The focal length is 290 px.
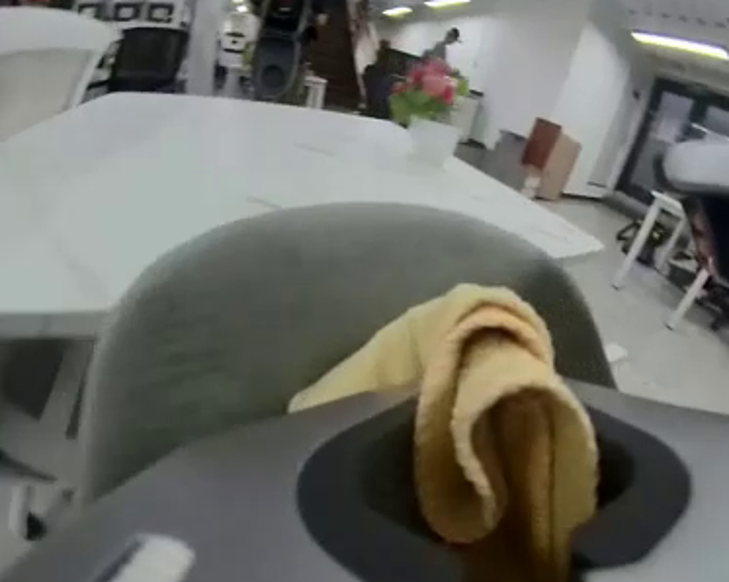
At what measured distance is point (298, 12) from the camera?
1526 millimetres

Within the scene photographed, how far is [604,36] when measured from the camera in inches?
74.67

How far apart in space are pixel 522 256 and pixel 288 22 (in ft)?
7.685

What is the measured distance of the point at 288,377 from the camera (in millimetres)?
134

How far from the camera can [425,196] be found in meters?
0.299

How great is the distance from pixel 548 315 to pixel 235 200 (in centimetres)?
23.4

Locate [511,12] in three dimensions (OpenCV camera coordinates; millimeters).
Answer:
(1735, -3929, 2620)

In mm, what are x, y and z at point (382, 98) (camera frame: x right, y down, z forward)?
(44, -1358, 1860)

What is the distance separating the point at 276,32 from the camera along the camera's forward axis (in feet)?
5.128

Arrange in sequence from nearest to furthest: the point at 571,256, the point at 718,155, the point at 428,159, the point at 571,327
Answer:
the point at 718,155 → the point at 571,327 → the point at 571,256 → the point at 428,159

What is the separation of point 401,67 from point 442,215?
206.0 cm

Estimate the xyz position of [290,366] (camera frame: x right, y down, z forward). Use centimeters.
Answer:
(-3.1, 3.1, 13.0)

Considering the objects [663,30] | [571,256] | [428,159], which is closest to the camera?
[571,256]

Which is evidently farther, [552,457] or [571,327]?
[571,327]

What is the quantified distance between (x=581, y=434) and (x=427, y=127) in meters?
0.422

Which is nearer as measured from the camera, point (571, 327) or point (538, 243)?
point (571, 327)

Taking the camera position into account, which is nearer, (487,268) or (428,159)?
(487,268)

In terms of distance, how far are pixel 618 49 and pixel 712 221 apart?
186.49 inches

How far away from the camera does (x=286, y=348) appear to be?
5.06 inches

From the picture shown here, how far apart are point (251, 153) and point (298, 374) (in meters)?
0.284

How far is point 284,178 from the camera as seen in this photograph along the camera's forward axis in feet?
0.905

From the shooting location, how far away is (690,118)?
2159 mm

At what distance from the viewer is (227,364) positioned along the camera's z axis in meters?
0.123
